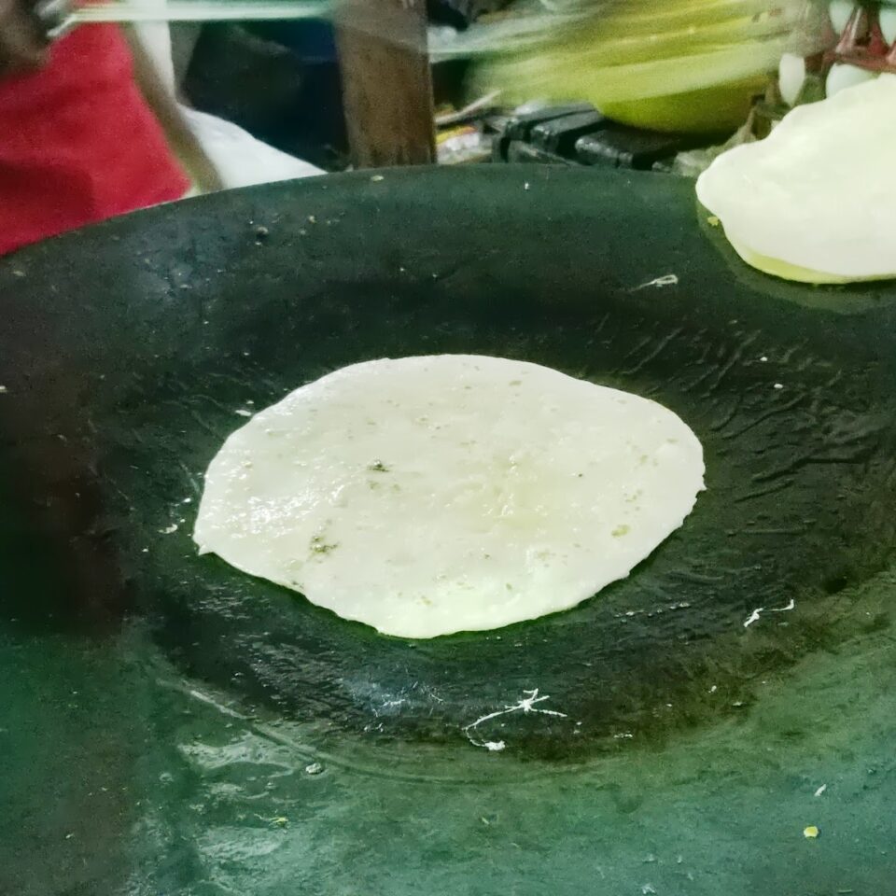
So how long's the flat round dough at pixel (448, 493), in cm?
~19.5 centimeters
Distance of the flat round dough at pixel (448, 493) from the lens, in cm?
~56.8 centimeters
